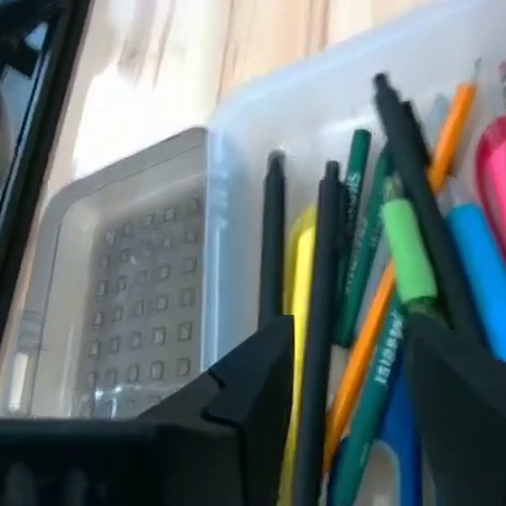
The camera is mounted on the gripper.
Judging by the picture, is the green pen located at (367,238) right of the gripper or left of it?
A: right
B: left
A
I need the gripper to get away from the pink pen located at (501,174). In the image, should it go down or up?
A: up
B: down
B
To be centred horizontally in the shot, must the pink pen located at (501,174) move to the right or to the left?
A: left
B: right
A
